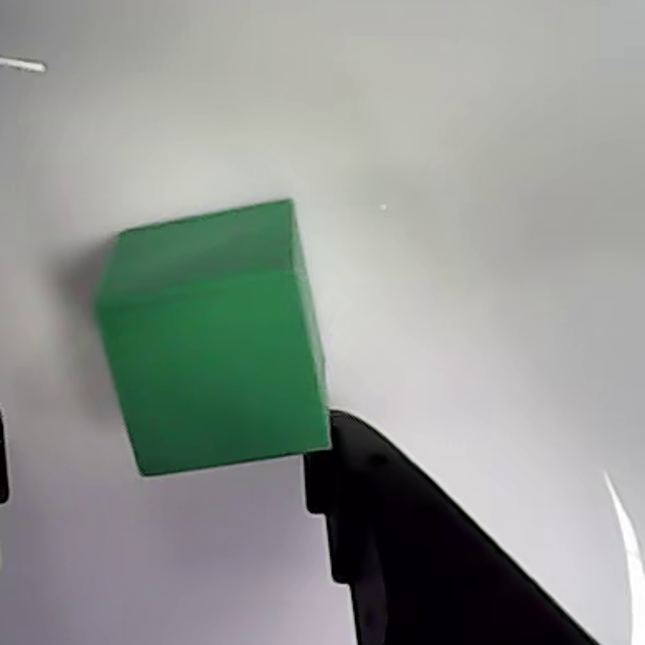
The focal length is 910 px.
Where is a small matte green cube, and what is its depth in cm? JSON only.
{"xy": [205, 302], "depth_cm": 8.2}
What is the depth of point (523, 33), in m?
0.09
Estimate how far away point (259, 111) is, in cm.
9.3
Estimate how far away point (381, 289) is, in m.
0.10
